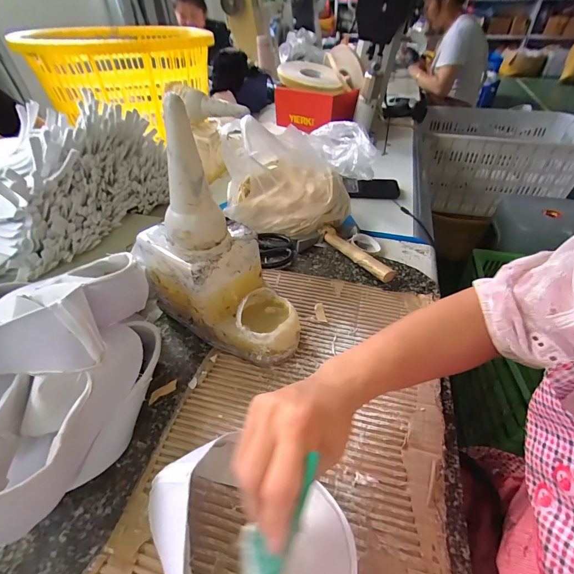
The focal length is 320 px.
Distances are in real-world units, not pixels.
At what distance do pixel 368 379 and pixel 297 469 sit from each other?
0.092 metres

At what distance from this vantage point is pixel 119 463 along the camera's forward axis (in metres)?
0.310

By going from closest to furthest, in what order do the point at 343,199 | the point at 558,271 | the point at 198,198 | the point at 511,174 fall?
the point at 558,271, the point at 198,198, the point at 343,199, the point at 511,174

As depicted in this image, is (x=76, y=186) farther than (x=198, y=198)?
Yes

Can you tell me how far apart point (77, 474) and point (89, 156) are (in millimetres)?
462

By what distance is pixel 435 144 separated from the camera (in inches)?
54.43

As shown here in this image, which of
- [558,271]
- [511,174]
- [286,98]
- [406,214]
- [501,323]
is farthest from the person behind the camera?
[511,174]

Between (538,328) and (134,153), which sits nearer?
(538,328)

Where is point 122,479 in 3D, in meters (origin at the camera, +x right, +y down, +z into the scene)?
(-0.151, 0.177, 0.300)

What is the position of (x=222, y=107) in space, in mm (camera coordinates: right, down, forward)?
(-147, -412, 739)

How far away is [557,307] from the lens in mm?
239

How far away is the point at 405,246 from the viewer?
61.1 cm

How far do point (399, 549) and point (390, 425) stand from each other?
0.102 meters

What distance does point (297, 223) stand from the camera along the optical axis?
1.916 feet

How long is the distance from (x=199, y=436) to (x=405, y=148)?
0.991 m

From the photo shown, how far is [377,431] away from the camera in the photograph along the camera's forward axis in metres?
0.326

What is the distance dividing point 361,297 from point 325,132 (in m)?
0.451

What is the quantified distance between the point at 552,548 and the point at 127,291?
0.400 metres

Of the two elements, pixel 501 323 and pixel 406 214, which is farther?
pixel 406 214

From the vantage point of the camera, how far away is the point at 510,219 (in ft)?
4.144

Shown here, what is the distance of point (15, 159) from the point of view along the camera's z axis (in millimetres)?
509

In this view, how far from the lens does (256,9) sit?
1.536m

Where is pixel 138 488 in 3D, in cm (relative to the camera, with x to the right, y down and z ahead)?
(-13.2, 17.9, 29.0)
